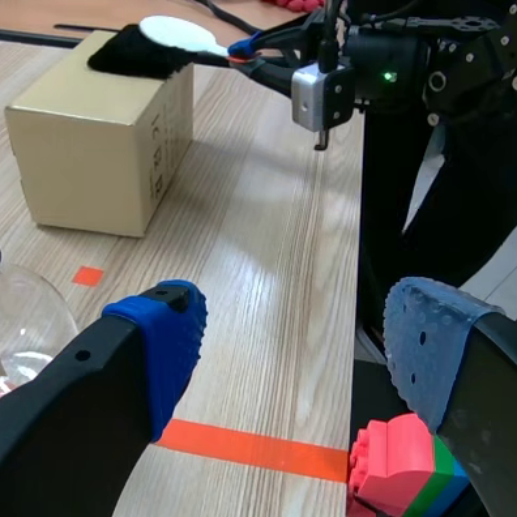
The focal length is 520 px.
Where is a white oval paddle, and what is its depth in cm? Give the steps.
Position in the image: (179, 34)
Edge pixels: (138, 25), (217, 42)
Apparent span = √((217 − 138)² + (42 − 25)²) = 81 px
True span ≈ 7.2 cm
Depth = focal length × true span / apparent span = 520 × 7.2 / 81 = 46.2 cm
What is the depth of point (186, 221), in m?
0.45
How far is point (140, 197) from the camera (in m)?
0.41
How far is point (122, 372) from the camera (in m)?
0.10
